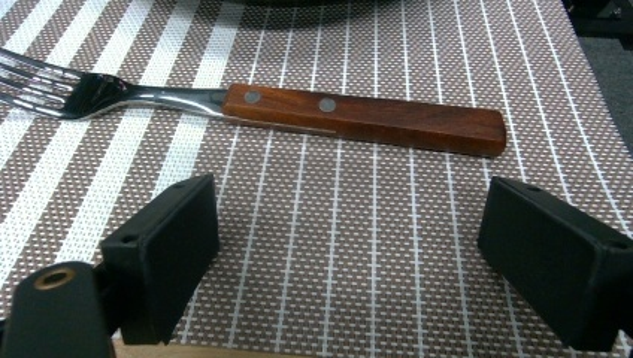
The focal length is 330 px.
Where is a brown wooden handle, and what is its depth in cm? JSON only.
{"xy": [436, 127], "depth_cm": 10.8}
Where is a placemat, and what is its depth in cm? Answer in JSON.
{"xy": [350, 275], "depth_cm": 9.6}
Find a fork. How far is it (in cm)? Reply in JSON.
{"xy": [64, 93], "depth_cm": 12.9}
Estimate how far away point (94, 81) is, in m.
0.127
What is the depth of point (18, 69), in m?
0.134
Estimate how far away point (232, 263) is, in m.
0.098
